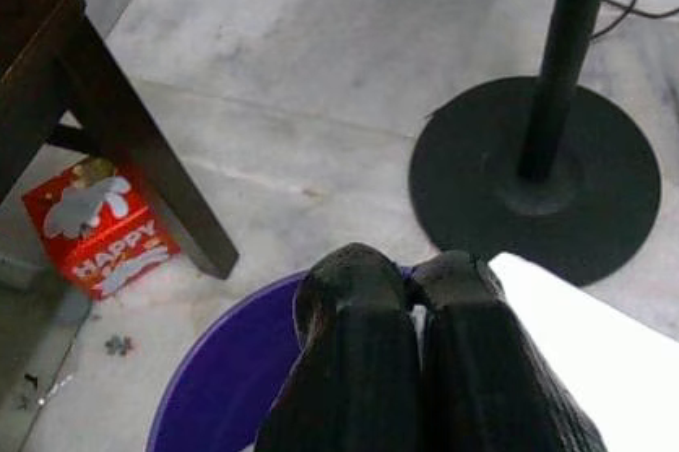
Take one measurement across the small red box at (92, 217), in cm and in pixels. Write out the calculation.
Real size ≈ 14.2 cm
Endpoints: (63, 172), (131, 279)
Apparent size = √((131 - 63)² + (279 - 172)²) = 127 px
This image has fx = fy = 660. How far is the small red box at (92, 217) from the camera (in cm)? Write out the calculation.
Distance from the camera = focal length × real size / apparent size = 660 × 14.2 / 127 = 73.8 cm
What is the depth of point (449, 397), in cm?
6.5
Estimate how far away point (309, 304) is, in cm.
8.5
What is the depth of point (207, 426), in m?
0.470
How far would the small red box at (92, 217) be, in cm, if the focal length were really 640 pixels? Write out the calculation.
Distance from the camera = focal length × real size / apparent size = 640 × 14.2 / 127 = 71.6 cm
